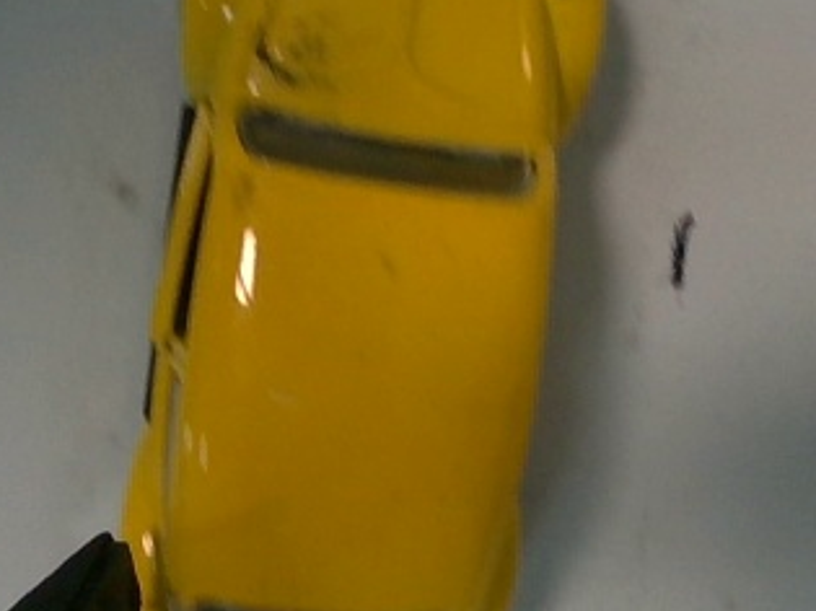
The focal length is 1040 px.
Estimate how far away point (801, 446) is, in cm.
15.3
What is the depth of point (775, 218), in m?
0.15
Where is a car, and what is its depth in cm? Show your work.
Pixel: (397, 14)
Opposite edges: (163, 271), (544, 314)
Apparent span = sqrt((544 - 163)^2 + (314 - 271)^2) = 383 px
Physical span ≈ 3.9 cm
Depth = focal length * physical span / apparent span = 1040 * 3.9 / 383 = 10.6 cm
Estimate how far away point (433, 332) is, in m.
0.10
